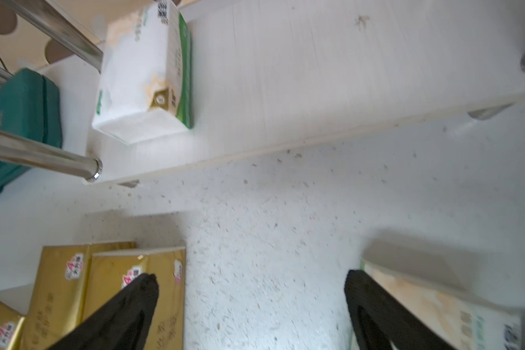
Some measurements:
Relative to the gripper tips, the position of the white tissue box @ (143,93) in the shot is higher.
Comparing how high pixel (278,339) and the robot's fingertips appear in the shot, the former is lower.
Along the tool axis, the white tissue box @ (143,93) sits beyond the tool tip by 5.7in.
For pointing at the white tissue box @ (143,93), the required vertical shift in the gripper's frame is up.
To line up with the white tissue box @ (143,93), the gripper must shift left.
